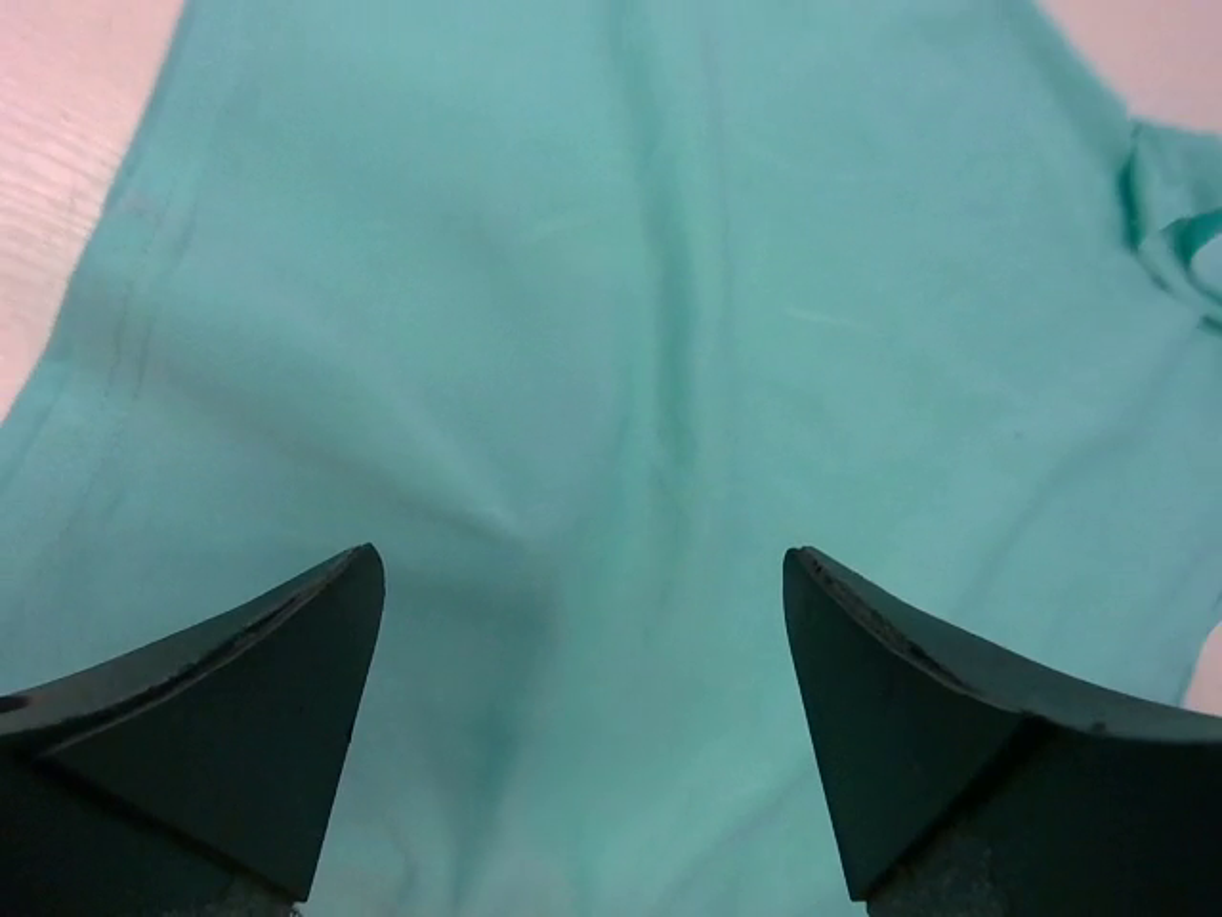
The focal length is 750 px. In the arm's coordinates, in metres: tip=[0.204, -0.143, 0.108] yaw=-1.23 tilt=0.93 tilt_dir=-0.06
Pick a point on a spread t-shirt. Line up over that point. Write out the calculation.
Spread t-shirt: pixel (631, 287)
Spot straight below the gripper: (452, 505)
Gap right in the picture ≈ 0.061 m
Gap up in the picture ≈ 0.072 m
Picture right, in the arm's axes = (cos(yaw), sin(yaw)) = (cos(-1.23), sin(-1.23)) = (0.334, -0.942)
Picture up, in the arm's axes = (-sin(yaw), cos(yaw)) = (0.942, 0.334)
Move = gap right × picture right + gap up × picture up = 0.061 × (0.334, -0.942) + 0.072 × (0.942, 0.334) = (0.088, -0.033) m
Goal = tip + move = (0.204, -0.143) + (0.088, -0.033) = (0.292, -0.176) m
Length of the move = √(0.088² + (-0.033)²) = 0.094 m
Lined up before moving (within 0.02 m)? 0.094 ≥ 0.02, so no
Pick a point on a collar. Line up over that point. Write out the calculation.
Collar: pixel (1175, 249)
Spot straight below the gripper: (452, 505)
Gap right in the picture ≈ 0.387 m
Gap up in the picture ≈ 0.121 m
Picture right, in the arm's axes = (cos(yaw), sin(yaw)) = (cos(-1.23), sin(-1.23)) = (0.334, -0.942)
Picture up, in the arm's axes = (-sin(yaw), cos(yaw)) = (0.942, 0.334)
Move = gap right × picture right + gap up × picture up = 0.387 × (0.334, -0.942) + 0.121 × (0.942, 0.334) = (0.243, -0.324) m
Goal = tip + move = (0.204, -0.143) + (0.243, -0.324) = (0.447, -0.467) m
Length of the move = √(0.243² + (-0.324)²) = 0.405 m
Lined up before moving (within 0.02 m)? 0.405 ≥ 0.02, so no
